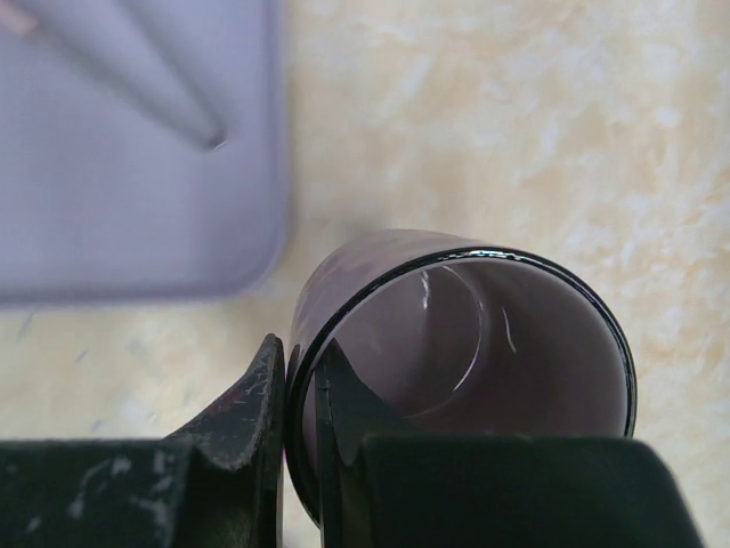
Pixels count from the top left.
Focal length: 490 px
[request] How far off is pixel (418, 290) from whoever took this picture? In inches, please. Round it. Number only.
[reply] 8
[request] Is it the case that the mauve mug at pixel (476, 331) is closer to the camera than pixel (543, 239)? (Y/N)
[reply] Y
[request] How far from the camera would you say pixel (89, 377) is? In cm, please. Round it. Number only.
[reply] 22
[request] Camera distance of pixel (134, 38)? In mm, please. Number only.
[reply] 206
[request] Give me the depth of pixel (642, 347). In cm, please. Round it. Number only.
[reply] 31
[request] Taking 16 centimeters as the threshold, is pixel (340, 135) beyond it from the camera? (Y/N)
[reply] Y
